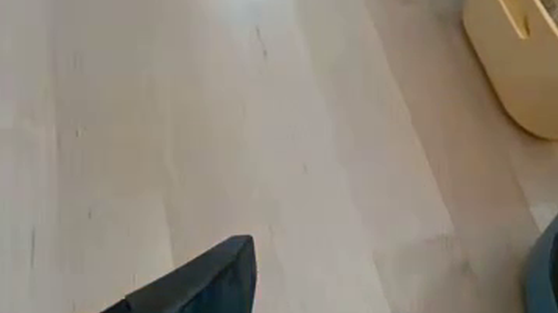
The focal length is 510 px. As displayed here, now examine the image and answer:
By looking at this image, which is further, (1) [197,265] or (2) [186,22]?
(2) [186,22]

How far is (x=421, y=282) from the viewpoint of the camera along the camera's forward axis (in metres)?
0.24

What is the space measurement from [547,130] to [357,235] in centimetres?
12.8

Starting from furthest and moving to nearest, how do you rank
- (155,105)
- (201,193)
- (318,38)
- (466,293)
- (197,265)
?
(318,38), (155,105), (201,193), (466,293), (197,265)

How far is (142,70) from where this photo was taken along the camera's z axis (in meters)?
0.30

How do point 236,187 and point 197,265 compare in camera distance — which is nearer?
point 197,265

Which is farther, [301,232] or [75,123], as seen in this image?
[75,123]

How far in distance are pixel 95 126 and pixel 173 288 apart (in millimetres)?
215

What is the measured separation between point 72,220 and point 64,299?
38mm

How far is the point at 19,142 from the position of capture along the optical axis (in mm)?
274

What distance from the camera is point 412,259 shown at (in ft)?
0.81

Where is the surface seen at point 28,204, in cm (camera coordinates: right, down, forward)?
(-11.5, 2.3, 25.7)

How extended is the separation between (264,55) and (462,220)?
0.15 m

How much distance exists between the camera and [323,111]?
11.44 inches

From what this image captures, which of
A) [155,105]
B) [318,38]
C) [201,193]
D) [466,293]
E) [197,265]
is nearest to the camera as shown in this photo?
[197,265]

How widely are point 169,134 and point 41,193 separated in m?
0.07

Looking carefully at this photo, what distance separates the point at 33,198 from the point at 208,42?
0.413 feet

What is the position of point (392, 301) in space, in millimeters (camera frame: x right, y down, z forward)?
(54, 70, 236)

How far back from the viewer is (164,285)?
8.3cm

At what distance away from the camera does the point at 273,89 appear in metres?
0.30

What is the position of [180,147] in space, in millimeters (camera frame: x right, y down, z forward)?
(-50, -5, 276)

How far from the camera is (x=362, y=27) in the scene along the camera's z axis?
0.33 meters

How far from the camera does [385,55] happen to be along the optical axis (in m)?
0.31
